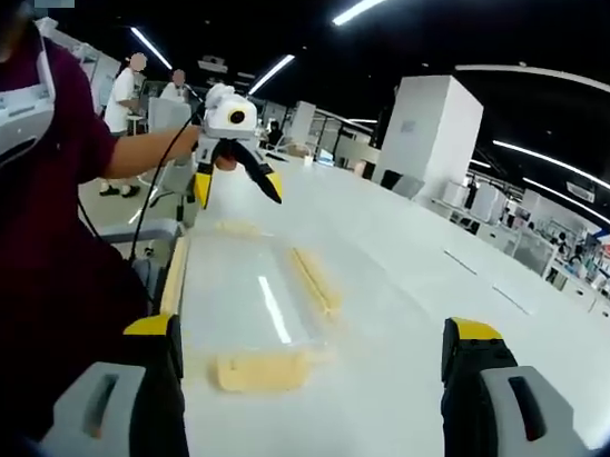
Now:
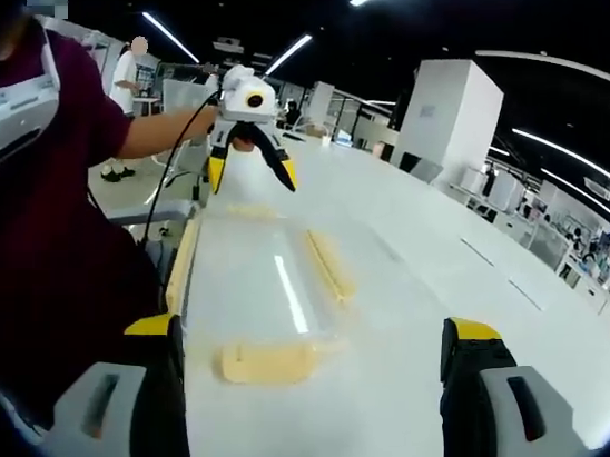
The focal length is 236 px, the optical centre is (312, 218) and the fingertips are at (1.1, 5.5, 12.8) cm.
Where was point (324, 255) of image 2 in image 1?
[310, 269]
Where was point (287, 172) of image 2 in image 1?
[273, 184]
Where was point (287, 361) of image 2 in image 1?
[281, 370]
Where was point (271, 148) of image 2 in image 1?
[254, 163]
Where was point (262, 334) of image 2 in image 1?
[254, 344]
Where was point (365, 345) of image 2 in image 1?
[354, 354]
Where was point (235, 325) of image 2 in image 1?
[227, 336]
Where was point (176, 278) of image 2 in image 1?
[169, 292]
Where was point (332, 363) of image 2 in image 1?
[323, 372]
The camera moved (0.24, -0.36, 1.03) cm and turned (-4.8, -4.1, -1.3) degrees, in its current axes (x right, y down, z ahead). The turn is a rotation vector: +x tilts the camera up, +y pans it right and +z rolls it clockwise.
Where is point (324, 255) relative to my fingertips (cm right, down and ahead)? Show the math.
Match in image 1: (310, 269)
Lens distortion: small
With the camera's turn undone = (310, 269) rotated by (4.8, 4.1, 1.3) degrees = (326, 249)
Shift in y = 249 - 255 = -6 px, too small to triangulate
Depth by eye ≈ 26.3 cm
Right of the camera = (x - centre x) * depth / focal length = (324 - 312) * 26.3 / 236 = 1.3 cm
Down from the camera = (y - centre y) * depth / focal length = (255 - 218) * 26.3 / 236 = 4.1 cm
From the fingertips = (right, down, depth) - fingertips = (1.3, 4.1, 26.3) - (1.1, 5.5, 12.8) = (0.2, -1.4, 13.5) cm
Between the fingers? no
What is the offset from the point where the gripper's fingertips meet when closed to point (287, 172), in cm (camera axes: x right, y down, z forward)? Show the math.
Match in image 1: (273, 184)
Lens distortion: small
With the camera's turn undone = (273, 184) rotated by (4.8, 4.1, 1.3) degrees = (291, 163)
Shift in y = 163 - 172 = -9 px, too small to triangulate
Depth by eye ≈ 32.6 cm
Right of the camera ≈ -3.5 cm
Down from the camera ≈ -6.5 cm
From the fingertips = (right, down, depth) - fingertips = (-3.5, -6.5, 32.6) - (1.1, 5.5, 12.8) = (-4.6, -12.0, 19.8) cm
Between the fingers? no
